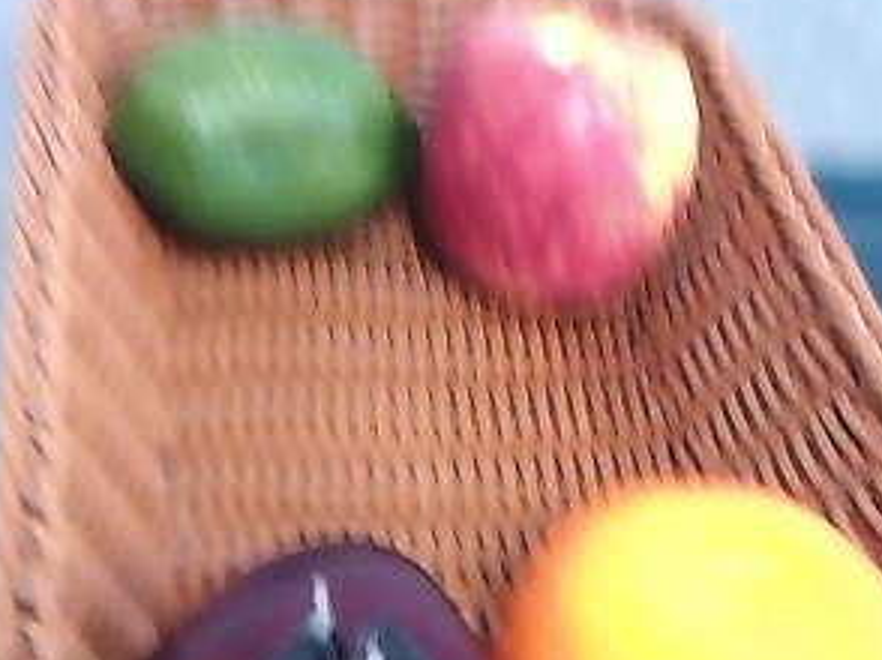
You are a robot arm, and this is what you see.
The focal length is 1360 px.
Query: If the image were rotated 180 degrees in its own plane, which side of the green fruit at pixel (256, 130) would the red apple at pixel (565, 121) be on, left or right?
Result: left
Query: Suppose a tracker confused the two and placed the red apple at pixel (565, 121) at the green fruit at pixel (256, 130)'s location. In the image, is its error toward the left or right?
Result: left
